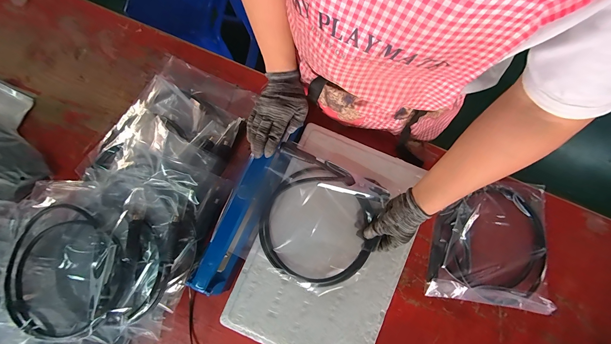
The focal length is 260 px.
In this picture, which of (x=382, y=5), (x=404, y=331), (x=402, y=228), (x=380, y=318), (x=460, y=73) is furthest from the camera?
(x=404, y=331)

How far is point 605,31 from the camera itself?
0.619ft

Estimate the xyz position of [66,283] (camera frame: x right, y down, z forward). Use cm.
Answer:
(-44.8, 21.0, 48.4)

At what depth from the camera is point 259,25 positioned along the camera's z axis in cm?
40.3

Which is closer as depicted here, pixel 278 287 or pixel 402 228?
pixel 402 228

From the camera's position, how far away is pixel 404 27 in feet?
0.757

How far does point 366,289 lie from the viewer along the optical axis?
485 millimetres

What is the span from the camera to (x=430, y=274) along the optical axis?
531 millimetres

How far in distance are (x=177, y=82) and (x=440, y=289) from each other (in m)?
0.712

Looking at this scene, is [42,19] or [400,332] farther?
[42,19]

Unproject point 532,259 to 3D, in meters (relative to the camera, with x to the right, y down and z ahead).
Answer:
(0.465, 0.179, 0.530)

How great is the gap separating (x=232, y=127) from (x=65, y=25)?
505 millimetres

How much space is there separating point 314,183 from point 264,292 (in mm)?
227

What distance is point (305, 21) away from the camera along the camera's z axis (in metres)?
0.290

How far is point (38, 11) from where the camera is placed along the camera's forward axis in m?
0.638

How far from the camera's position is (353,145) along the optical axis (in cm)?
53.6

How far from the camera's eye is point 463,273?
52.3cm

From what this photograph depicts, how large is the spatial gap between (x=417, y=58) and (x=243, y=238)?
41.7 cm

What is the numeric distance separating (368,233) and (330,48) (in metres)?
0.318

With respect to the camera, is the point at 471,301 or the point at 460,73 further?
the point at 471,301

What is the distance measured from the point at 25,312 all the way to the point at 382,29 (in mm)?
759

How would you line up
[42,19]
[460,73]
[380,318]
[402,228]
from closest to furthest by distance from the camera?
[460,73], [402,228], [380,318], [42,19]

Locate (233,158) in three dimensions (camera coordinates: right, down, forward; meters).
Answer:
(-0.159, -0.029, 0.569)
